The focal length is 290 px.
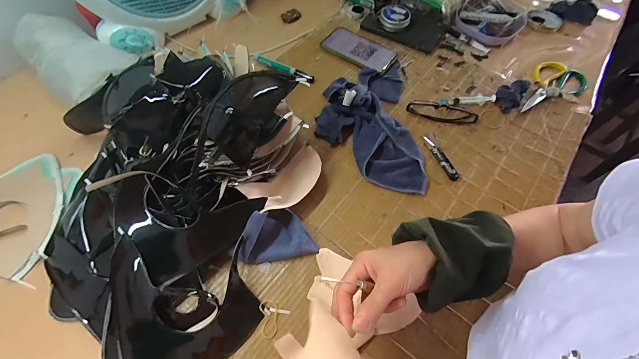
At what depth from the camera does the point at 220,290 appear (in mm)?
424

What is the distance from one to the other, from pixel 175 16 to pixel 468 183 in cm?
70.4

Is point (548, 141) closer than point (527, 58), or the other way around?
point (548, 141)

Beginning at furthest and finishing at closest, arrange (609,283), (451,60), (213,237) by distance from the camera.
(451,60) > (213,237) > (609,283)

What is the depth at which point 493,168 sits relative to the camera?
0.52 metres

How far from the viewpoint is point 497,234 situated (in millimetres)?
327

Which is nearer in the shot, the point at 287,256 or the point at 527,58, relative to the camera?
the point at 287,256

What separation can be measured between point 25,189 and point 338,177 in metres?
0.54

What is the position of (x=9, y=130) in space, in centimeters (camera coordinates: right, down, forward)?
(-68.0, -10.7, 63.9)

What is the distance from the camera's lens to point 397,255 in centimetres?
31.4

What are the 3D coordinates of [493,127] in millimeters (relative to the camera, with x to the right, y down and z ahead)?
(338, -100, 566)

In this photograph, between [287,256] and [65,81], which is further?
[65,81]

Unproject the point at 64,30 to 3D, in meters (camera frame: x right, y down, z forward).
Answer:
(-0.505, -0.295, 0.577)

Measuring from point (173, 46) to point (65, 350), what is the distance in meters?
0.62

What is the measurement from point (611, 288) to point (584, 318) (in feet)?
0.09

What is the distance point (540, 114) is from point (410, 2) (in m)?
0.37

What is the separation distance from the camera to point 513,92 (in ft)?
1.84

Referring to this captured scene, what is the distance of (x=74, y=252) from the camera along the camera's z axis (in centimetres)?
42.0

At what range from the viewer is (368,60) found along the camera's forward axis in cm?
63.5

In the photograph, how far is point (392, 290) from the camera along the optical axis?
0.29m

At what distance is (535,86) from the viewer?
1.982 ft

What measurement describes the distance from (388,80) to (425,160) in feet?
0.64

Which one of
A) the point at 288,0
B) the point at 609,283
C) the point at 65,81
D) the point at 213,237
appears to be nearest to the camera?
the point at 609,283
